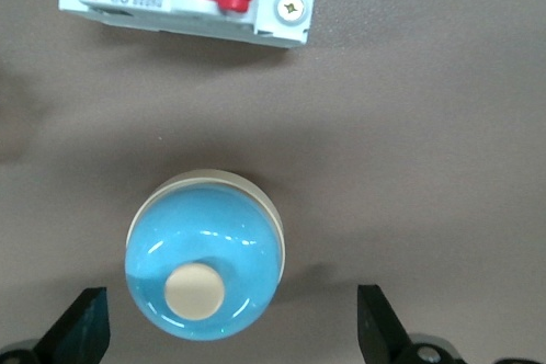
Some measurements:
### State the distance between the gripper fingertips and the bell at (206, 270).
Around 0.028 metres to the bell at (206, 270).

